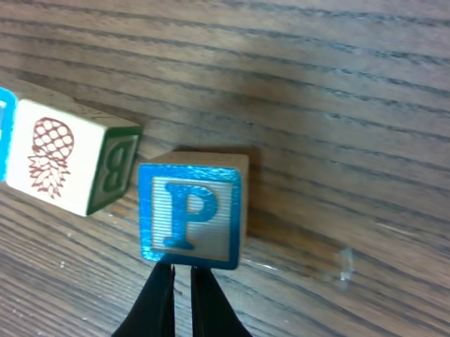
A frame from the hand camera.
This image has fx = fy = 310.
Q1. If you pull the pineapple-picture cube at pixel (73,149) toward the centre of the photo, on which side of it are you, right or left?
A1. Right.

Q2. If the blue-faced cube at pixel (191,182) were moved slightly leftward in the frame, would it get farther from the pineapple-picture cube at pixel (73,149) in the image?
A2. No.

